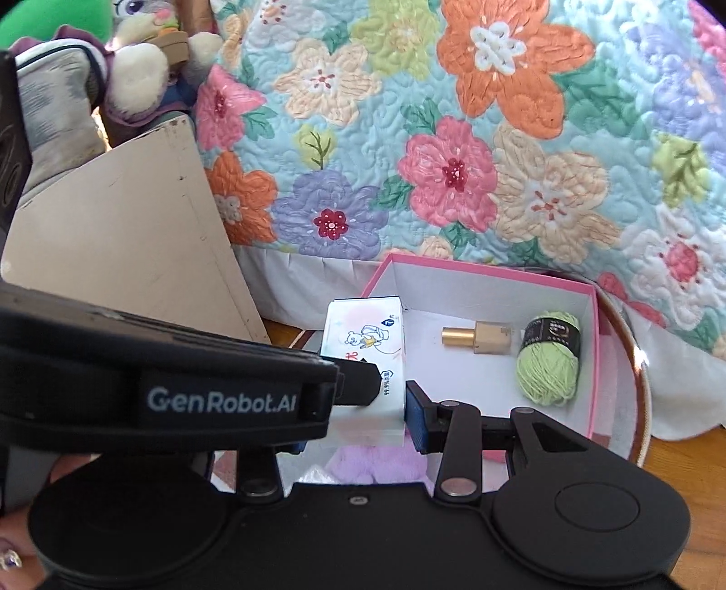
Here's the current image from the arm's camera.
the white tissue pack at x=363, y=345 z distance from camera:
6.1 inches
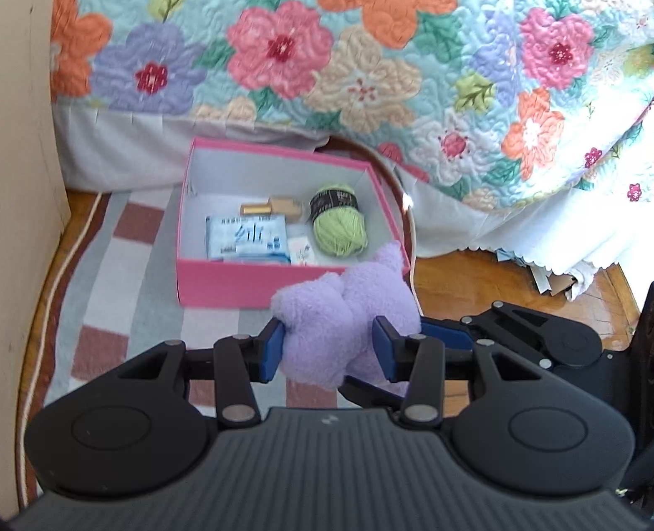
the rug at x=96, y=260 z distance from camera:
13.3 inches
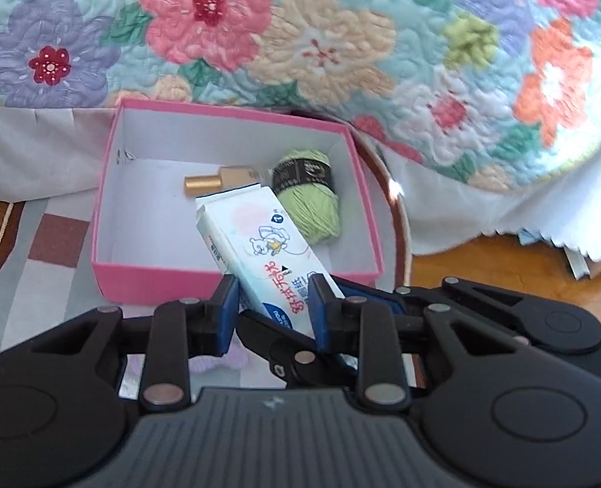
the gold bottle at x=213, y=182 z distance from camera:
18.2 inches
